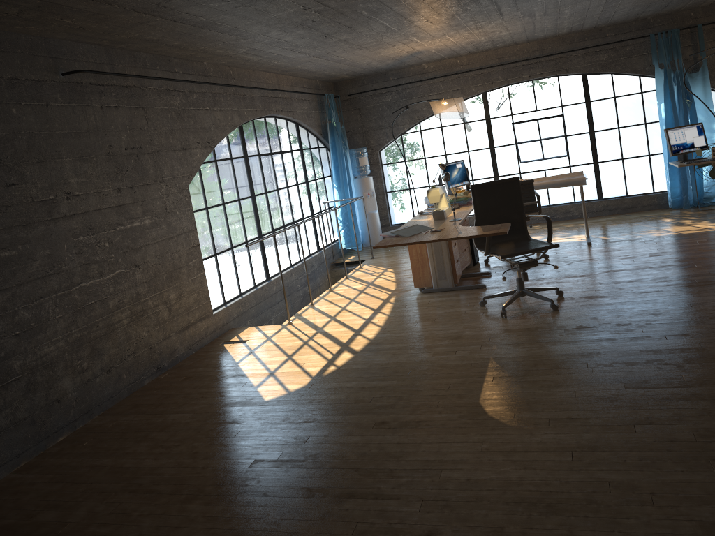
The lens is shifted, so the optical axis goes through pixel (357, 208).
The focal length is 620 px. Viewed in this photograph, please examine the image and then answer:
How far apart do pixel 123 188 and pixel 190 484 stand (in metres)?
2.40

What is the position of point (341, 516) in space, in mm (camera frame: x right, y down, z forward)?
(-64, 1248, 2496)

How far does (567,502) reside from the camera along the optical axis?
234 centimetres

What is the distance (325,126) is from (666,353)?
6.07 metres

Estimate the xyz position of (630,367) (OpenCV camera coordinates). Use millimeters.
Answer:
(1526, 892, 3450)

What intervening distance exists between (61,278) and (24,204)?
1.73 feet

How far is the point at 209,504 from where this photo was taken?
275cm

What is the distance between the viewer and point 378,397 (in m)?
3.62

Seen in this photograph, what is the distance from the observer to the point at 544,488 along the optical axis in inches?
96.5

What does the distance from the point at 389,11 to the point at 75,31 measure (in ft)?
7.77

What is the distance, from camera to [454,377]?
12.2 ft

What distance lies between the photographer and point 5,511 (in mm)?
2993

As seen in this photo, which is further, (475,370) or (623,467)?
(475,370)

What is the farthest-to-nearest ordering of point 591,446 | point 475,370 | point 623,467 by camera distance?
1. point 475,370
2. point 591,446
3. point 623,467

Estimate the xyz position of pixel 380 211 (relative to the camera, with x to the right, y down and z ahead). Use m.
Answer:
(0.35, 0.06, 9.46)

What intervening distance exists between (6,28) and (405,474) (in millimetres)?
3395

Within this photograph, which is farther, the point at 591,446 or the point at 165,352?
the point at 165,352

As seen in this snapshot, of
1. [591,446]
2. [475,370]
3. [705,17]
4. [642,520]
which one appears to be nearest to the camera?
[642,520]

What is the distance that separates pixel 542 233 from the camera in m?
7.95

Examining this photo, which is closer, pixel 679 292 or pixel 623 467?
pixel 623 467

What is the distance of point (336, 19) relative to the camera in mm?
4983

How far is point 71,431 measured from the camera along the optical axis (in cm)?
386

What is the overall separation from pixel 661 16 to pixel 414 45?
346 cm
